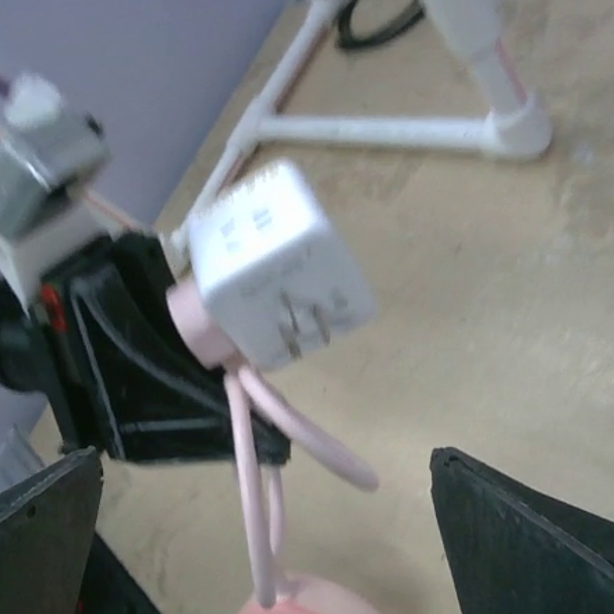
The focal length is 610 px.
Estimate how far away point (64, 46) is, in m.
0.722
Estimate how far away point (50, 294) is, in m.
0.245
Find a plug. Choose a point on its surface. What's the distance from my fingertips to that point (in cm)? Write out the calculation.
Where the fingertips would meet: pixel (266, 449), depth ≈ 14.8 cm
Plug: pixel (286, 295), depth ≈ 22.2 cm
Forward = object depth - fingertip depth = 22.2 - 14.8 = 7.4 cm
Right of the fingertips ≈ 0.6 cm
Down from the fingertips ≈ -4.3 cm
Total distance = √(forward² + right² + down²) = √(7.4² + 0.6² + (-4.3)²) = 8.6 cm
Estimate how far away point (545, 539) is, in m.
0.086
